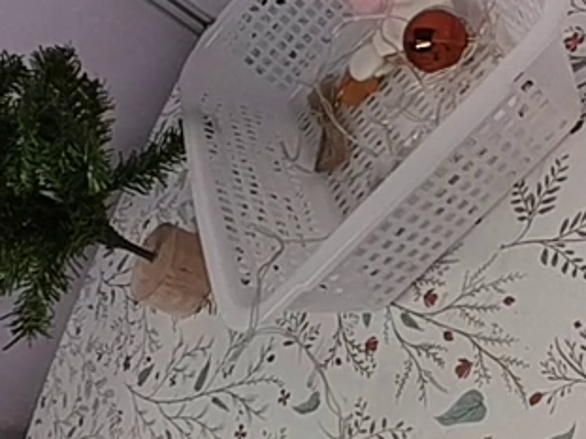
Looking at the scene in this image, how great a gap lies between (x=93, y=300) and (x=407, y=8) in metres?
0.55

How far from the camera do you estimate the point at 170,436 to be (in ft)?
1.83

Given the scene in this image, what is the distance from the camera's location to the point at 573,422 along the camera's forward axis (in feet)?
0.94

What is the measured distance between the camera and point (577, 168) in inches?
13.58

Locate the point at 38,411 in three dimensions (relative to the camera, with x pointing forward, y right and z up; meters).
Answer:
(0.839, -0.365, -0.269)

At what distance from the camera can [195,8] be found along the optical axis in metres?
0.95

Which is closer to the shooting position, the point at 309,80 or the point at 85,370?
the point at 309,80

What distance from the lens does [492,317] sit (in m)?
0.35

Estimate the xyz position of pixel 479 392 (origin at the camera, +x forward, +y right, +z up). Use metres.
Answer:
(0.339, 0.101, -0.098)

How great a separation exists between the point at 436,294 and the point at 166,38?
717 mm

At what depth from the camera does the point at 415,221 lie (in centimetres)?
34.7

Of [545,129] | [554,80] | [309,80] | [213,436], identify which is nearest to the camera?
[554,80]

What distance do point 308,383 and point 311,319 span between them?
50mm

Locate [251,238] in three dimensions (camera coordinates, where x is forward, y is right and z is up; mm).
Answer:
(436, -28, -13)

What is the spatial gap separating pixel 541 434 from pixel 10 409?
83.1 centimetres

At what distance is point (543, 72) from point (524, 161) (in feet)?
0.22

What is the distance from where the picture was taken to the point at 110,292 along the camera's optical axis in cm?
78.4

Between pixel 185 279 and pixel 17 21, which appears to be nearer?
pixel 185 279

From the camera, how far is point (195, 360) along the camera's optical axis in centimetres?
57.3

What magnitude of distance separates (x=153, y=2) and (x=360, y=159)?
1.901 feet

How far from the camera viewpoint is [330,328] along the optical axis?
1.489 feet

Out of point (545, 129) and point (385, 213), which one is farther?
point (545, 129)

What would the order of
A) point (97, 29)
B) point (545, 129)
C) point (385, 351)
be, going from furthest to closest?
point (97, 29) > point (385, 351) > point (545, 129)
